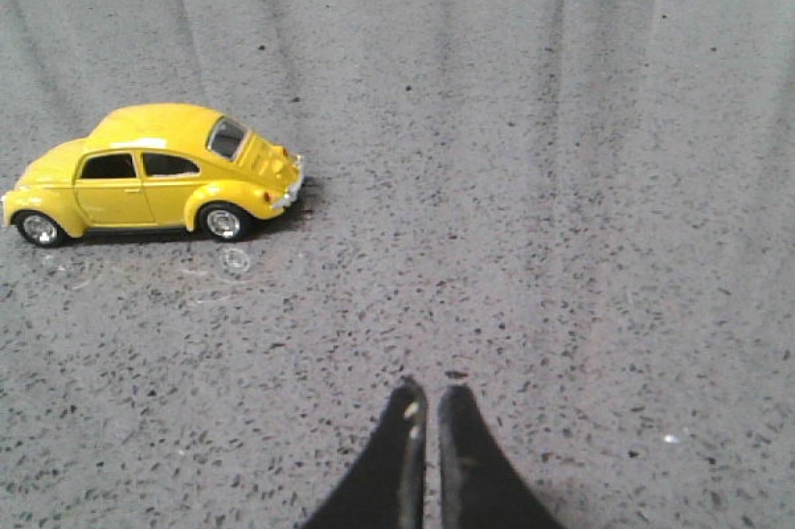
Along the approach vector, what's the offset from the TCP to the yellow beetle at (152, 172)? (in centimeters) No need to be exact. Tell me briefly.

Roughly 13 centimetres.

In the wrist image, what vertical offset does the yellow beetle at (152, 172) have from the end effector's pointing axis? (in centimeters) No need to be exact. Answer in a sentence.

Moving 2 centimetres up aligns it.

Align with the yellow beetle at (152, 172): left or right? Tell me briefly.

Left, that's it.

